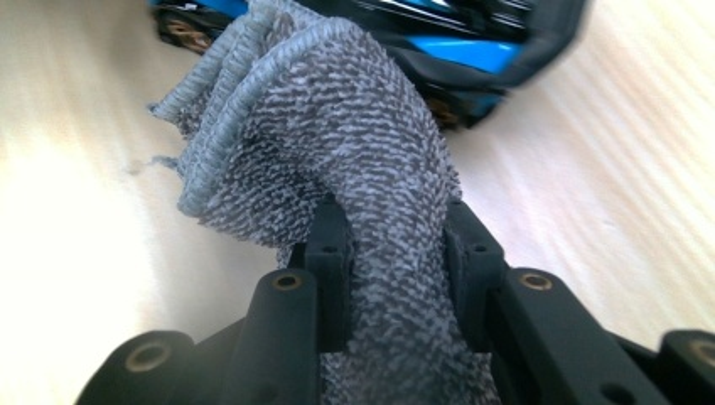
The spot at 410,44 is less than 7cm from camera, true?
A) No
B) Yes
A) No
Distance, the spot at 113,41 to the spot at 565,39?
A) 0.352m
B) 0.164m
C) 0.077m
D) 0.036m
B) 0.164m
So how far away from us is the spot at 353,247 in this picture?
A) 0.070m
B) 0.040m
A) 0.070m
